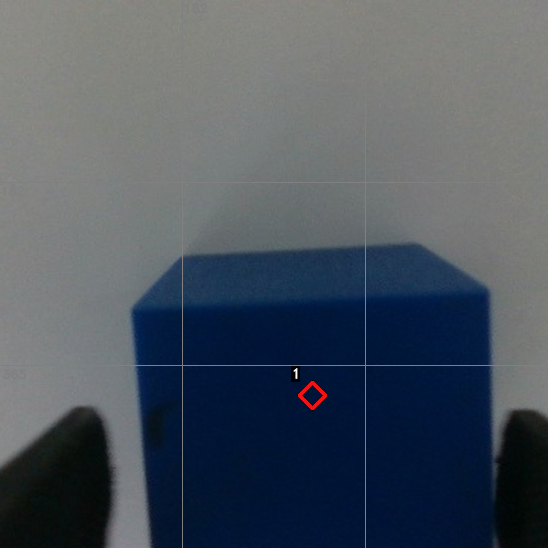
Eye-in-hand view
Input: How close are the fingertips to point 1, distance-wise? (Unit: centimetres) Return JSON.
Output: {"value_cm": 1.6}
